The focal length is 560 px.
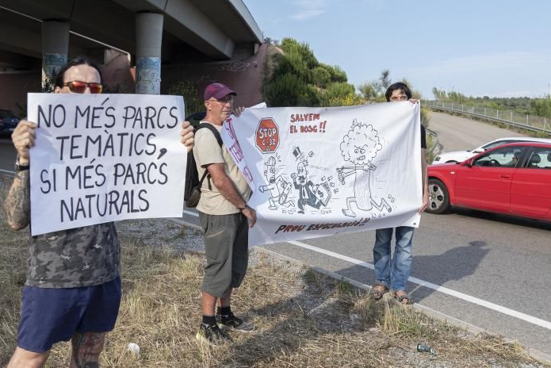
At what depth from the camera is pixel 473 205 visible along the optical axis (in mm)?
10583

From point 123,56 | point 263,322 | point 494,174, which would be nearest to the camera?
point 263,322

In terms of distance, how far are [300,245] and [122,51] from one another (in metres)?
38.8

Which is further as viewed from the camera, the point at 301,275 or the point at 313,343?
the point at 301,275

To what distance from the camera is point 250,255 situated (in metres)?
6.92

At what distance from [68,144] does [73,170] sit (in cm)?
13

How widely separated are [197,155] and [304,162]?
150 cm

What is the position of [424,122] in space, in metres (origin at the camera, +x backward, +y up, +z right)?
(-20.22, 2.26, 5.47)

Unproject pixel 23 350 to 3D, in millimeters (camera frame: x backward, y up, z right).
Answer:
(-2604, -744, -1123)

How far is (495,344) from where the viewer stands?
430 cm

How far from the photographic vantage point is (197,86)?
121 feet

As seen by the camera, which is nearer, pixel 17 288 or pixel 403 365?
pixel 403 365

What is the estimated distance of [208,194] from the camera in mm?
4160

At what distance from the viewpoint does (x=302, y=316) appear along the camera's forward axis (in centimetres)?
480

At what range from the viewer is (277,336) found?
4.38 m

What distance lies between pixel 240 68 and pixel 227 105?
3268cm

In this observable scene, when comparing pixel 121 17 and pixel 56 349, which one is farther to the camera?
pixel 121 17

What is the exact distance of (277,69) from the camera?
3498cm

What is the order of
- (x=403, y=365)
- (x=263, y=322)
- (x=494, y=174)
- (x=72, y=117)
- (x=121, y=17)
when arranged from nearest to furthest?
(x=72, y=117), (x=403, y=365), (x=263, y=322), (x=494, y=174), (x=121, y=17)

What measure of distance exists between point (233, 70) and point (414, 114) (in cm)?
3152

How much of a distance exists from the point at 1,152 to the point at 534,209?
17.5 metres

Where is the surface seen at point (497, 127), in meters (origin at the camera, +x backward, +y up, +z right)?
(-42.28, 4.38, 17.17)

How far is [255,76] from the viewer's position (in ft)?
116
